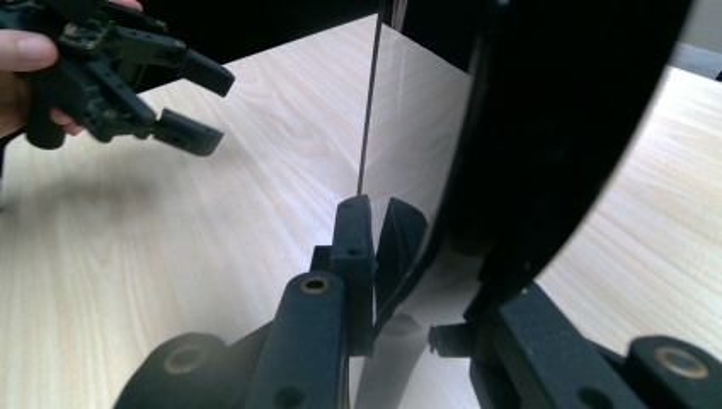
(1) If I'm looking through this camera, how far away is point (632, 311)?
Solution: 0.202 meters
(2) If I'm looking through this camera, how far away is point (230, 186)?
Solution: 0.299 meters
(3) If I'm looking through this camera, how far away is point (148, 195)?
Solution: 0.300 meters
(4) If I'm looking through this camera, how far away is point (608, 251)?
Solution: 0.229 meters
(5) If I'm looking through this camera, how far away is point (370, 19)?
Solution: 0.509 meters
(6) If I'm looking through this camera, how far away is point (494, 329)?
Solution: 0.065 meters
